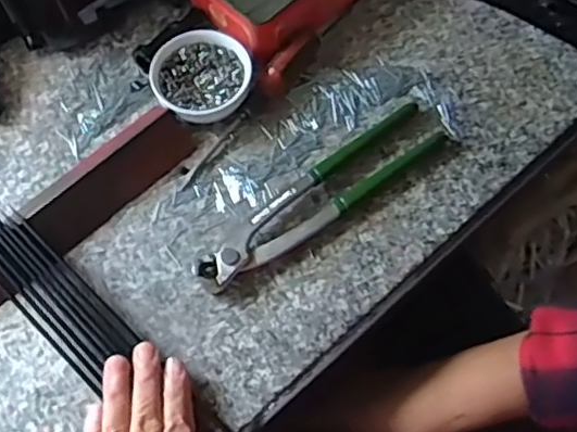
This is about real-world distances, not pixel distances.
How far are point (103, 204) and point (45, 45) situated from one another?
150 mm

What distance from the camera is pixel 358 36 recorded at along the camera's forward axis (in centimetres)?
51.8

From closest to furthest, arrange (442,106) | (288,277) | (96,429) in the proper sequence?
(96,429)
(288,277)
(442,106)

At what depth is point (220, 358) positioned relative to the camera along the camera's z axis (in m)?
0.42

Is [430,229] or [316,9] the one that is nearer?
[430,229]

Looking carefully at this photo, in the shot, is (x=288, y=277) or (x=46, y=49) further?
(x=46, y=49)

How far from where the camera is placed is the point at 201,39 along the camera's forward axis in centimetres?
49.0

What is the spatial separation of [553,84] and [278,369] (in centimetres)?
29.8

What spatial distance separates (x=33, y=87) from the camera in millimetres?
507

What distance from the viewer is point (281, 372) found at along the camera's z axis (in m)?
0.41

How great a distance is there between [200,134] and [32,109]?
0.13 m

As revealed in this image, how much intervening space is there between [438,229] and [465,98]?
0.11 meters

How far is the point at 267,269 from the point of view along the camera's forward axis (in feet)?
1.44

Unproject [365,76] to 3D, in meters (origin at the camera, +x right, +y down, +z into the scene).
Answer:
(0.059, -0.108, 0.501)

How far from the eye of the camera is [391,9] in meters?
0.53

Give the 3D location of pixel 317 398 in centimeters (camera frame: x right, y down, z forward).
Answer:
(2.4, 14.9, 53.6)

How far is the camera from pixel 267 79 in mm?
478

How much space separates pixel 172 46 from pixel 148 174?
100mm

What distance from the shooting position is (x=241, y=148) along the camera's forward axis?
1.570 feet

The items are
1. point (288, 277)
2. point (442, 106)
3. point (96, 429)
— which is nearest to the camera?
point (96, 429)

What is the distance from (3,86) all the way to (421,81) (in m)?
0.33

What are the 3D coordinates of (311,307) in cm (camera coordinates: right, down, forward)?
(1.5, 6.0, 42.9)
